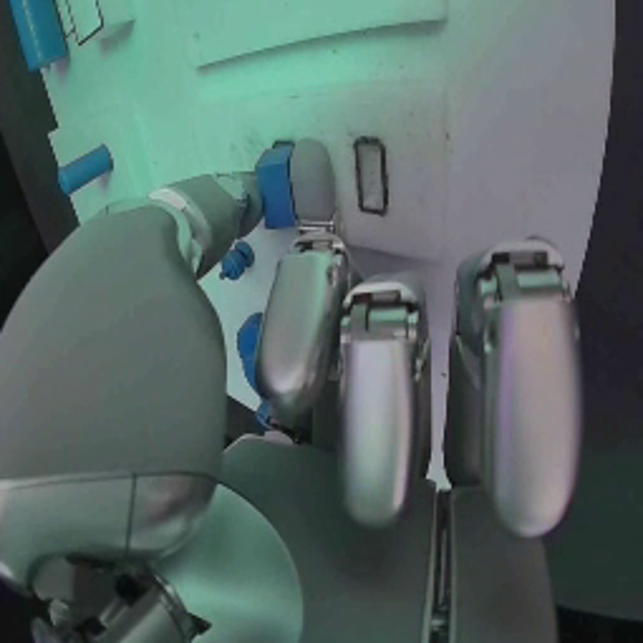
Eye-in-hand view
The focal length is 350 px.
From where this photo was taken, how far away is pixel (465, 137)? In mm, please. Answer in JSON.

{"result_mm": 101}

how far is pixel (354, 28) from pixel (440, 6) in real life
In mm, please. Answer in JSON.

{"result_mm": 28}

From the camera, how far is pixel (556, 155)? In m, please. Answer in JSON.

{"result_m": 0.090}

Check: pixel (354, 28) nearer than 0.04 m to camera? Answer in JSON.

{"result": false}

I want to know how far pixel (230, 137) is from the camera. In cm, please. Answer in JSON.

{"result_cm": 14.0}

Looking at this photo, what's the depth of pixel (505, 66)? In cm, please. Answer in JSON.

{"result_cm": 8.3}

